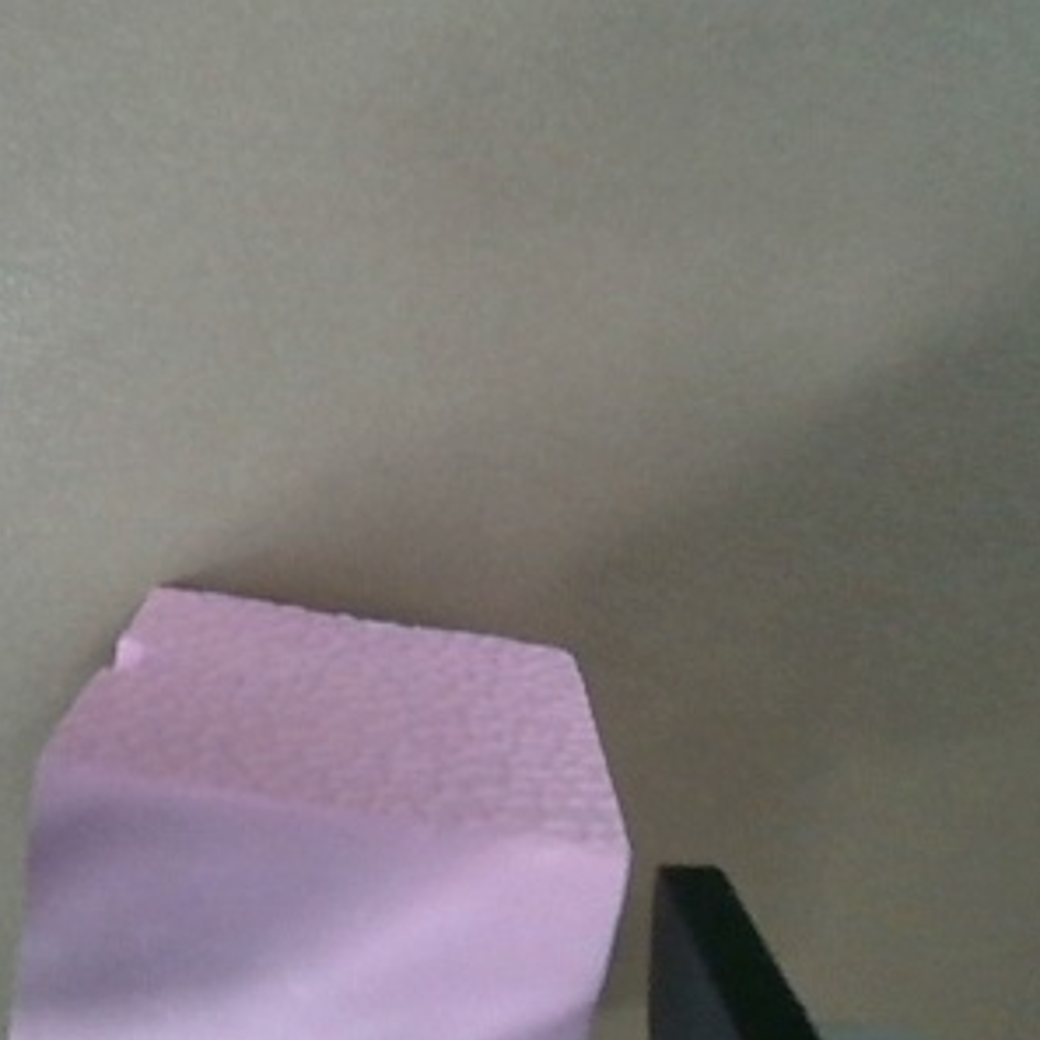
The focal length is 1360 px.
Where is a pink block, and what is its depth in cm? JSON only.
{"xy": [323, 877], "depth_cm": 13.0}
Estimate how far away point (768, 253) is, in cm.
17.7
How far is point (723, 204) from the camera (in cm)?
17.7
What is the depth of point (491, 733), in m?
0.152
